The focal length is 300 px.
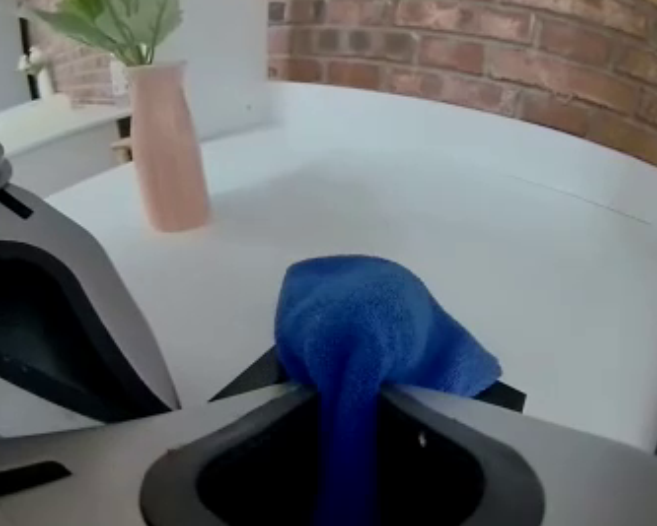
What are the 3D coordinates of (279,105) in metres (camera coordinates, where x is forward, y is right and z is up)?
(0.519, -0.097, 0.299)

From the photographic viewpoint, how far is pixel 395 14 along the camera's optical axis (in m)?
0.394

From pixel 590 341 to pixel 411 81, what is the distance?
47.3cm

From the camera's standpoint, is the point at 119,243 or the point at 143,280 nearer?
the point at 143,280

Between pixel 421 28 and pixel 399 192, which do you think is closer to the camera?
pixel 399 192

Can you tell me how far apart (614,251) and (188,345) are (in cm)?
39.5

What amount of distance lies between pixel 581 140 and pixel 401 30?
1.099 ft

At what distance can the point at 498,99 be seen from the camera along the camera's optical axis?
0.394 m

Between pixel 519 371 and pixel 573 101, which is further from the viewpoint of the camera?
pixel 573 101

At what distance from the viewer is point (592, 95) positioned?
312mm

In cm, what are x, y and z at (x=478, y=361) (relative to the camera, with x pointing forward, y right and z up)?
(11.7, 6.4, -4.4)

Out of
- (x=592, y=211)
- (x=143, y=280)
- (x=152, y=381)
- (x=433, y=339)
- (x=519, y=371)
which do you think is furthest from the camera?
(x=592, y=211)

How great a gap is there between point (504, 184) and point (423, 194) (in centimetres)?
14.0

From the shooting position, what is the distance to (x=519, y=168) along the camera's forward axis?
370 mm

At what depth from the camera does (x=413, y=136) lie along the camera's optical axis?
43.2 cm

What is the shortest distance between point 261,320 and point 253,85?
48.2 centimetres

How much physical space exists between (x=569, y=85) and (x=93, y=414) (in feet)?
1.941

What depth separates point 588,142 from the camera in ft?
0.985

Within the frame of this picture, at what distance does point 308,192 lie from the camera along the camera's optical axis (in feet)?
1.001

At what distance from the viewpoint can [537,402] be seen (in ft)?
0.422

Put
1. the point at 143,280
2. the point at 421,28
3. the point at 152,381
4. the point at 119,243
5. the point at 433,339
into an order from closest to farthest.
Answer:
the point at 152,381 → the point at 433,339 → the point at 143,280 → the point at 119,243 → the point at 421,28

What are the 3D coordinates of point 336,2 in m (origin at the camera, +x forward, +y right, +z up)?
(0.424, 0.007, 0.468)

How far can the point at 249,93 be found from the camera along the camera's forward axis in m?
0.483
